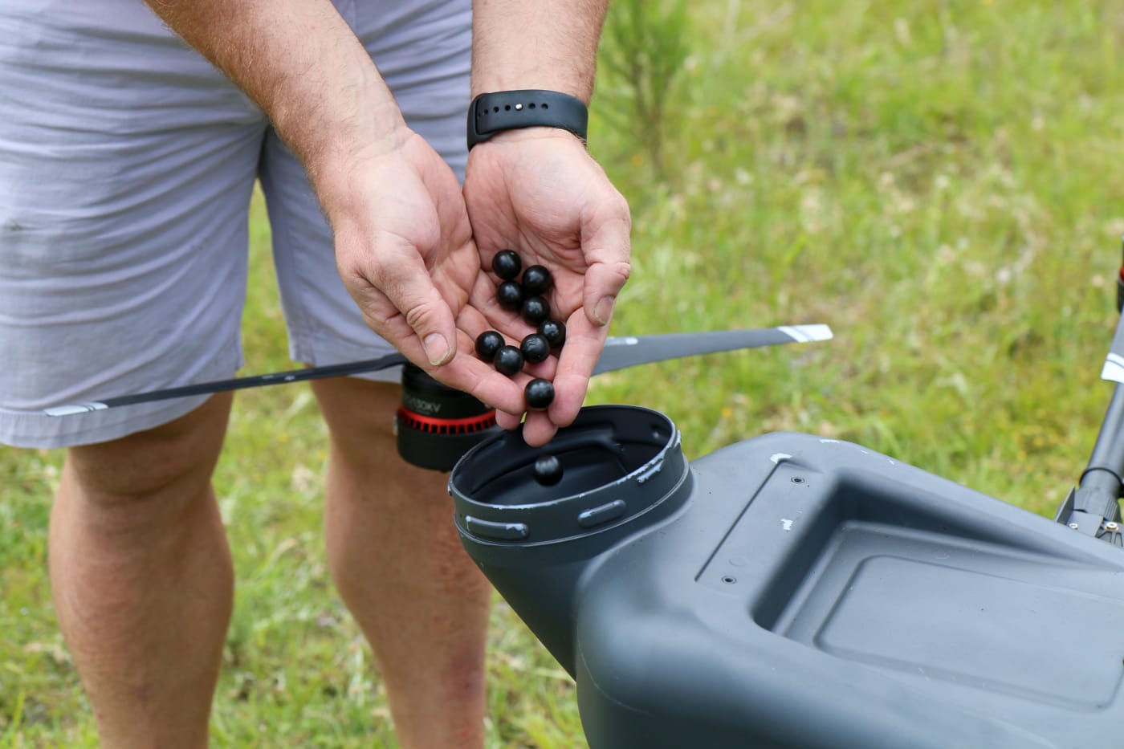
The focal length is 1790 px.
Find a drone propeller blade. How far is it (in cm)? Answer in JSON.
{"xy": [606, 364], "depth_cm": 98.6}
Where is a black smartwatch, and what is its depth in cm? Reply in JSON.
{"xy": [525, 112], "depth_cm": 102.1}
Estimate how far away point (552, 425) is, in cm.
91.8
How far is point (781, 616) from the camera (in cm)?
83.5
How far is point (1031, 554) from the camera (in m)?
0.862
